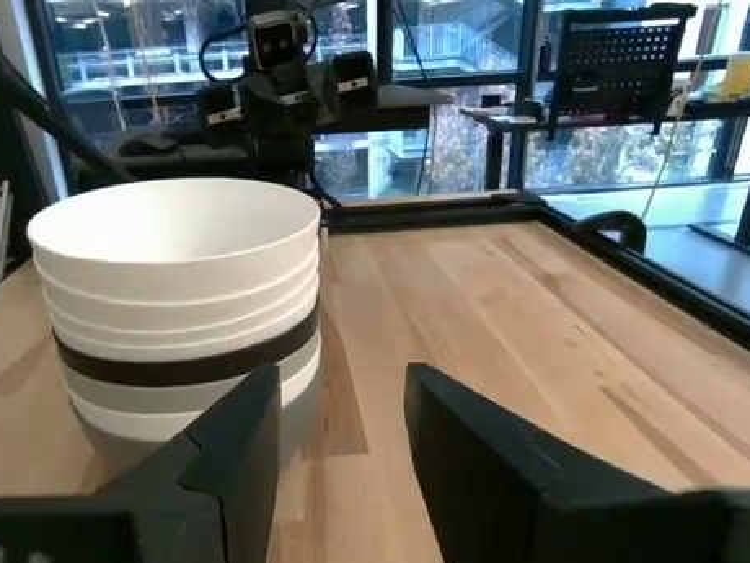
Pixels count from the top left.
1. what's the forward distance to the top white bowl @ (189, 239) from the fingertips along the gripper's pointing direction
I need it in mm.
The top white bowl @ (189, 239) is 260 mm ahead.
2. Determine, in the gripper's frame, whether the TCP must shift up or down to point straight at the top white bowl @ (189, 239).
To aim directly at the top white bowl @ (189, 239), the end effector must shift, in its own frame, down.
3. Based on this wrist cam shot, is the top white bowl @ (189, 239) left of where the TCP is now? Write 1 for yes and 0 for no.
1
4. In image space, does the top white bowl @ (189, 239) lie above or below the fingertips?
In the picture, the top white bowl @ (189, 239) is above the fingertips.
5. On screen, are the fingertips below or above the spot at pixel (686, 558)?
In the picture, the fingertips are above the spot at pixel (686, 558).
